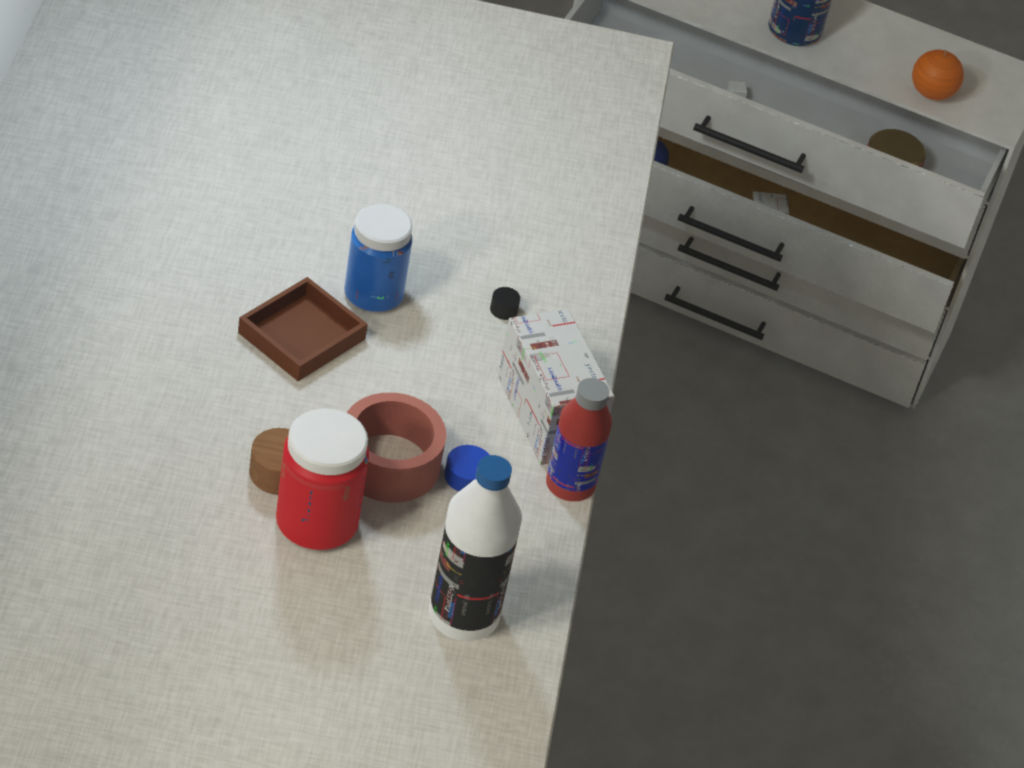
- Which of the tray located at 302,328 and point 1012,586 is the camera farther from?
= point 1012,586
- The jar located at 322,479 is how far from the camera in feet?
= 7
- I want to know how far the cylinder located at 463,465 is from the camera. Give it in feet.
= 8
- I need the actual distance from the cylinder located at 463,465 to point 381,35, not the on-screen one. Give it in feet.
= 2
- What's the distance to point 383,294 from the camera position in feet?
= 8
